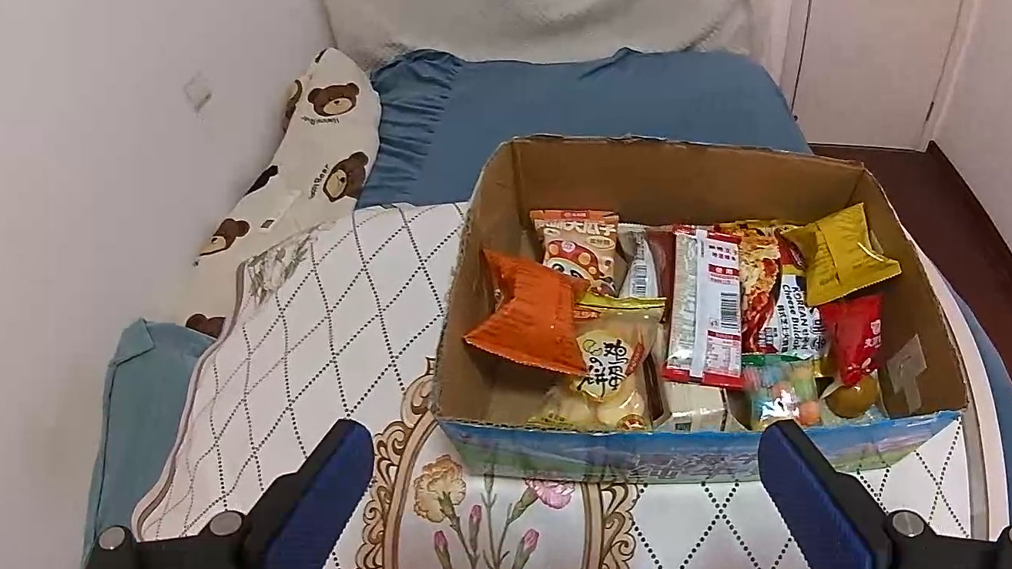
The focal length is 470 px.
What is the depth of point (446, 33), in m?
1.45
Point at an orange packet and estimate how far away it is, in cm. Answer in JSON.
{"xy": [530, 312], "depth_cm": 29.7}
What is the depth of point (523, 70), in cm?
145.4
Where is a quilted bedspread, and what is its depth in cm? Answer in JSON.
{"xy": [291, 378], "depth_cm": 38.9}
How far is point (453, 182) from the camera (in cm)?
113.3
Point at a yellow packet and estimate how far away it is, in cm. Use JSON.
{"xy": [842, 255], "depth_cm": 32.8}
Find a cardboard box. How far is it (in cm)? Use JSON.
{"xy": [703, 301], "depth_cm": 34.7}
